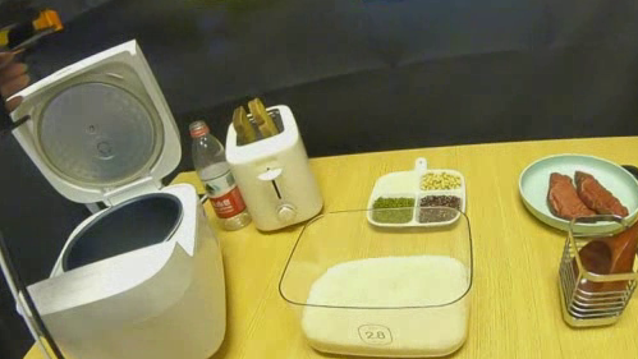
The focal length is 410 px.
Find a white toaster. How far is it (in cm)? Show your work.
Position in the image: (275, 179)
Edge pixels: (236, 181), (308, 156)
Span in the image = √((308 − 236)² + (181 − 156)²) = 76 px
Physical span ≈ 11.5 cm
Distance = focal length × physical span ÷ span in the image = 410 × 11.5 ÷ 76 = 62.0 cm
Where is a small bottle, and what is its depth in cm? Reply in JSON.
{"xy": [212, 166], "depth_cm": 63.1}
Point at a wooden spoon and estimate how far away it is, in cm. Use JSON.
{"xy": [610, 253], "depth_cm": 31.7}
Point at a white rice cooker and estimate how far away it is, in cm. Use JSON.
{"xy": [128, 298], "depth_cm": 36.5}
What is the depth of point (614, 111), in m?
0.686
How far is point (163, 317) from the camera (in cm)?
39.3
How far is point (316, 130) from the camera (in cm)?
89.0
